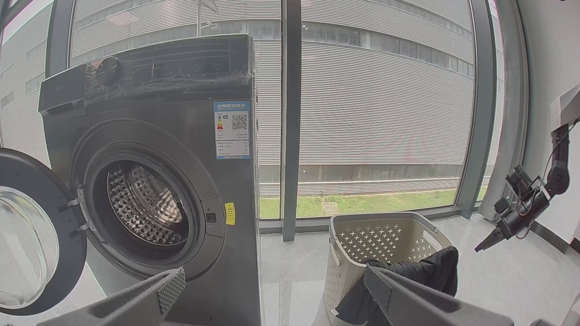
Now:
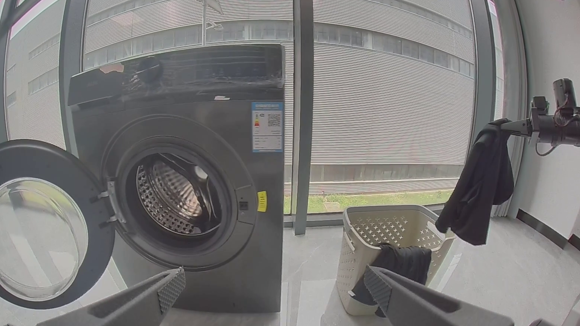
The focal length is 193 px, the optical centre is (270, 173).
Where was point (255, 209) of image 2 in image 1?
[223, 222]
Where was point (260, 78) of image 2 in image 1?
[222, 74]
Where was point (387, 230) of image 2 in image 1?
[379, 240]
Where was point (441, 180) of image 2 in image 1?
[439, 180]
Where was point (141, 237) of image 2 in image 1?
[112, 246]
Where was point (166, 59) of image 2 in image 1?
[125, 58]
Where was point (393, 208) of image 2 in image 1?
[386, 217]
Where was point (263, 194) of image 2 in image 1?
[231, 205]
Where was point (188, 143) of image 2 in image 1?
[149, 150]
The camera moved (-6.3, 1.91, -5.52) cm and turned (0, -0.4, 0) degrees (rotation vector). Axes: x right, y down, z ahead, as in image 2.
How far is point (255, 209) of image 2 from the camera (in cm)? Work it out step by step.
Match in image 1: (223, 222)
Lens distortion: small
Corrected for the turn = (223, 222) rotated by (0, 0.4, 0) degrees = (224, 222)
Disparity in x = 224 - 255 = -31 px
Pixels from centre = 224 - 270 = -46 px
Depth = (focal length * move right - pixels from centre * move ahead) / disparity = (193 * (-6.3) - (-46) * (-5.52)) / (-31) = (-1215.9 - 253.92) / (-31) = -1469.82 / (-31) = 47.4 cm
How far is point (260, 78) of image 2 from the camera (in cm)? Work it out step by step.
Match in image 1: (222, 74)
Lens distortion: too large to triangulate
Depth ~ 36.5 cm
